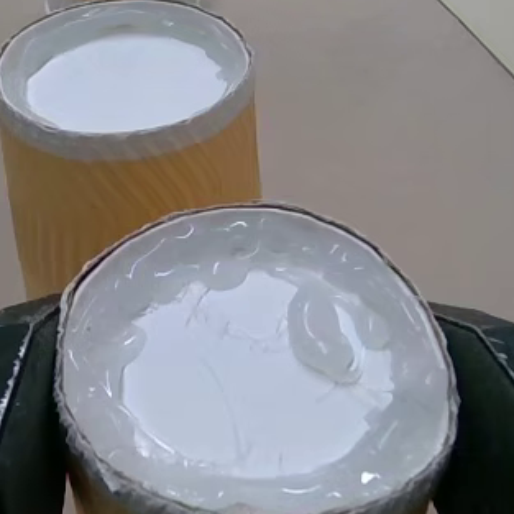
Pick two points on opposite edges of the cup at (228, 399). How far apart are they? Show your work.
Physical size ≈ 4.6 cm
Edge pixels: (56, 397), (457, 402)
Size in the image = √((457 − 56)² + (402 − 397)²) = 401 px
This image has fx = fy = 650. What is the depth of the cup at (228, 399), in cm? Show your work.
Distance = focal length × physical size / size in the image = 650 × 4.6 / 401 = 7.5 cm
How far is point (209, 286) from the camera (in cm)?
8.8
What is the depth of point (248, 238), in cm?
9.2
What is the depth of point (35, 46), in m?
0.136
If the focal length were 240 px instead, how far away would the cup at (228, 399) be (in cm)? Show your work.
Distance = focal length × physical size / size in the image = 240 × 4.6 / 401 = 2.8 cm
